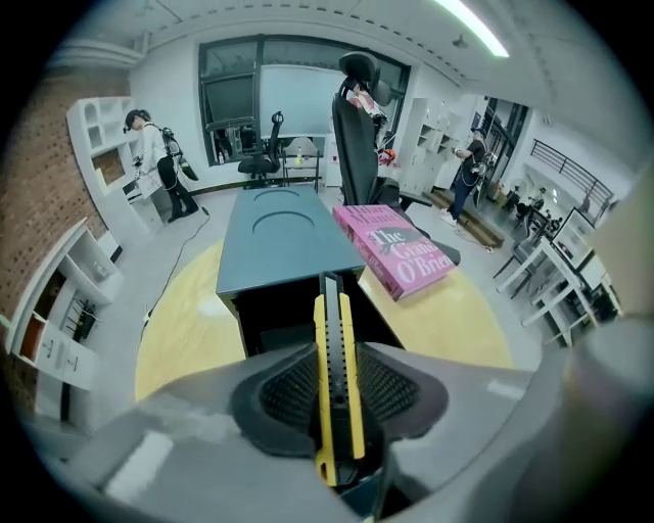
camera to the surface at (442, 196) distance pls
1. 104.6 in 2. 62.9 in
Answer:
1.
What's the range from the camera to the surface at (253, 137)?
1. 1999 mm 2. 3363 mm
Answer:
1.
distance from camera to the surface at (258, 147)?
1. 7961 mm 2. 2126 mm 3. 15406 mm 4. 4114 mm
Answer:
2.
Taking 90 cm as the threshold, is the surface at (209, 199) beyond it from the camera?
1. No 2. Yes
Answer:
2.
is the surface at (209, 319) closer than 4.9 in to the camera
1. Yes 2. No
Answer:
2.
